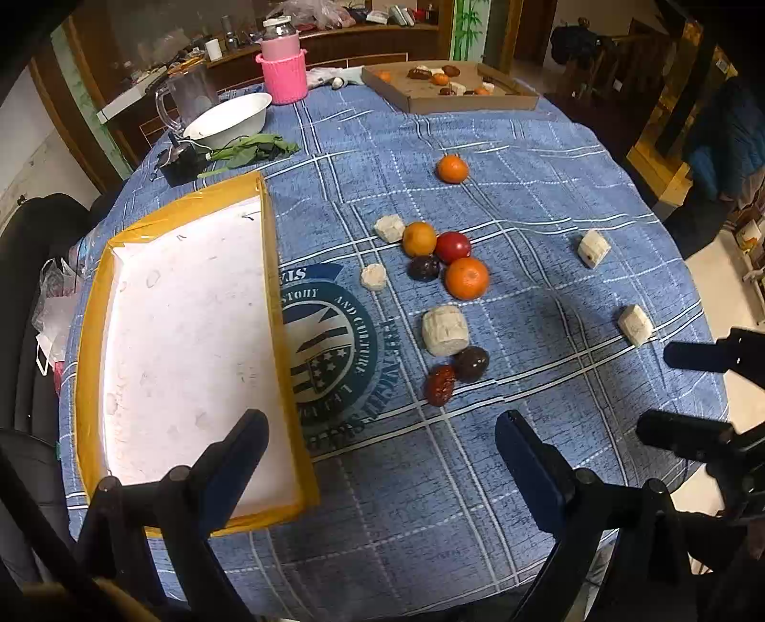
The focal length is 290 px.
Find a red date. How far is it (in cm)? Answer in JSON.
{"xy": [439, 385], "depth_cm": 19.5}
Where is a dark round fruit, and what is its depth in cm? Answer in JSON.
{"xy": [471, 361], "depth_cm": 19.6}
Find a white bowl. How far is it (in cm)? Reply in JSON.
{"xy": [232, 111], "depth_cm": 34.5}
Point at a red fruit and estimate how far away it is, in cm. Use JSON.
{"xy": [453, 245], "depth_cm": 23.3}
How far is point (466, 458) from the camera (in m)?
0.185
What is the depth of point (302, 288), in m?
0.243
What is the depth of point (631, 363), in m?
0.205
